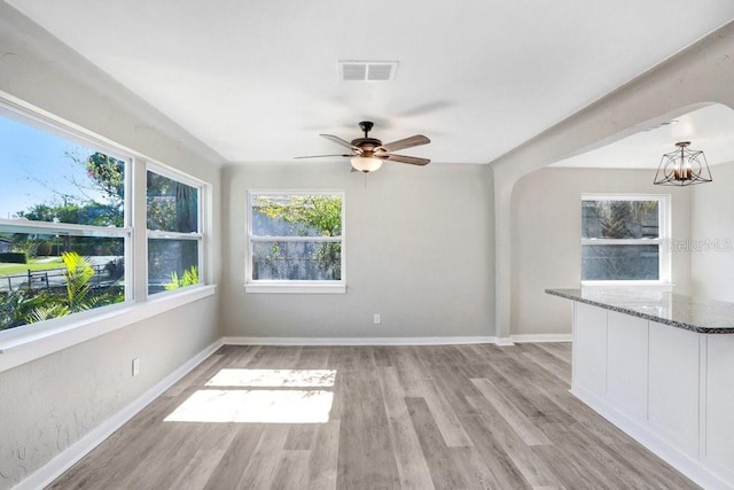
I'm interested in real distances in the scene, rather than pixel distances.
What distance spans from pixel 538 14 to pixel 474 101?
1000 mm

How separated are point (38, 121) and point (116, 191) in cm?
77

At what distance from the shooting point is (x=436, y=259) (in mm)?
4680

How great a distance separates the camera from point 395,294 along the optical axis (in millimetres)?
4660

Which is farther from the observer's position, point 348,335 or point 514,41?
point 348,335

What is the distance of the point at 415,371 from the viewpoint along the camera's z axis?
3.69 metres

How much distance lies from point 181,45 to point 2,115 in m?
1.00

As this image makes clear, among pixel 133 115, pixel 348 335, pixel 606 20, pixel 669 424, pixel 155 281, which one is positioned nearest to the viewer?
pixel 606 20

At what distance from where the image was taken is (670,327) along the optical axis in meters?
2.19

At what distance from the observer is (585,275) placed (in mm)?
4965

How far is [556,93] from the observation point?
8.07 ft

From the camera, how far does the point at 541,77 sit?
2234mm

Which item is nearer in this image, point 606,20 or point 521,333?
point 606,20

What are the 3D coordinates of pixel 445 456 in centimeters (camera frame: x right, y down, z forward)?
(50, 134, 222)

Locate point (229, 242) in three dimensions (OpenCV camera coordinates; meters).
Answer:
(-1.81, -0.03, 4.63)

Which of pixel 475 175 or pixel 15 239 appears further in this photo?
pixel 475 175

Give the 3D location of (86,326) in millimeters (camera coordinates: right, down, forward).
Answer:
(-1804, 524, 2256)

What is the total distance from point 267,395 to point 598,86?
3473 mm

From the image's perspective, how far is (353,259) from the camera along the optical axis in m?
4.65

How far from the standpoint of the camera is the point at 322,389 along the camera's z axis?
3.22 m

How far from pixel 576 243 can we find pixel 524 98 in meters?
3.07

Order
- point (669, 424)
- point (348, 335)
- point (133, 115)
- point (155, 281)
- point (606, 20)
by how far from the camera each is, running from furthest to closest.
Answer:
1. point (348, 335)
2. point (155, 281)
3. point (133, 115)
4. point (669, 424)
5. point (606, 20)

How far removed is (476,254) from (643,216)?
8.55ft
